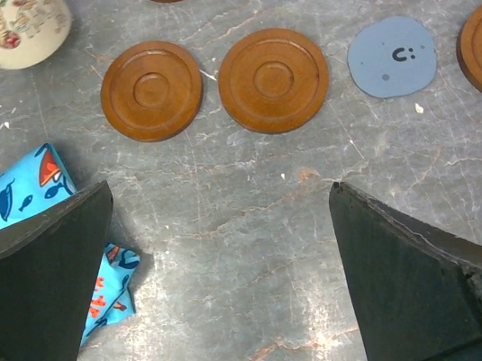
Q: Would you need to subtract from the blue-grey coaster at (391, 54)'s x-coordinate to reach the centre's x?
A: Yes
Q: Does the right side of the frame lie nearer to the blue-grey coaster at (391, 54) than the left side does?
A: Yes
